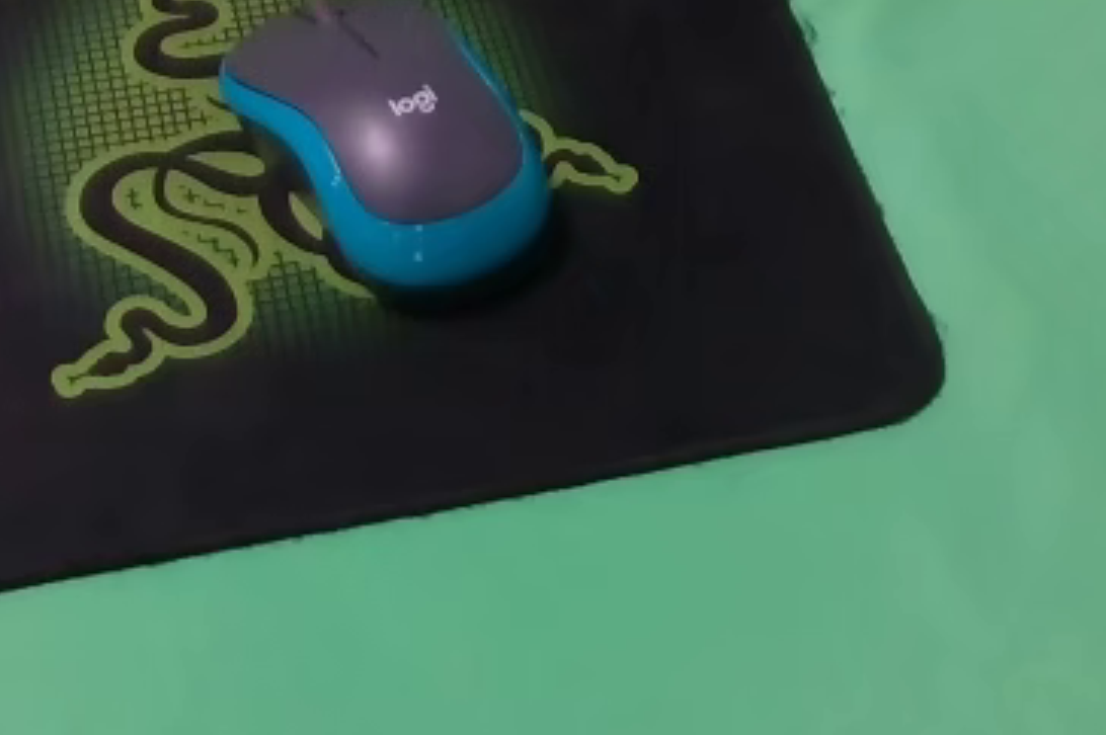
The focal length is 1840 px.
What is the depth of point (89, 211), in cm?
45.1
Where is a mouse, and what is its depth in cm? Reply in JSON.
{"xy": [417, 153], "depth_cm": 41.7}
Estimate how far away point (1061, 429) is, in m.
0.421
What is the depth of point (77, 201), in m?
0.452
